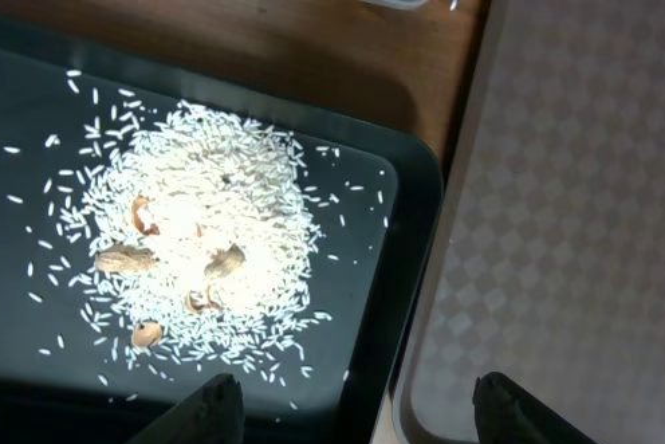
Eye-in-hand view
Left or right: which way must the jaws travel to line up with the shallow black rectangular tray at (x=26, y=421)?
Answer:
left
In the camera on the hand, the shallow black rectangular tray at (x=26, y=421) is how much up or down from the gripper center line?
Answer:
10.1 cm down
